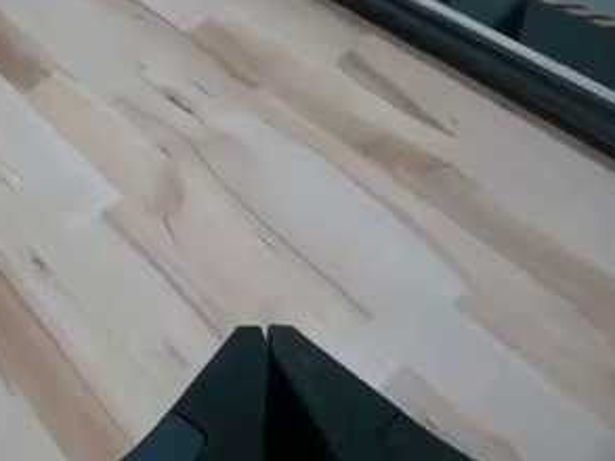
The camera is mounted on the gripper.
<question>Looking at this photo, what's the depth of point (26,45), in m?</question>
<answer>0.570 m</answer>
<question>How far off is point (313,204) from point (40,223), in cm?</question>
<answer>19.2 cm</answer>
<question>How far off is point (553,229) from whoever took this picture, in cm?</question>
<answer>42.7 cm</answer>
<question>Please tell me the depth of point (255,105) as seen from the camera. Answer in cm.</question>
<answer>50.3 cm</answer>
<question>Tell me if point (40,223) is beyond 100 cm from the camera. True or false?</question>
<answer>false</answer>
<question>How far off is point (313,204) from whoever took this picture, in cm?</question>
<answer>45.1 cm</answer>
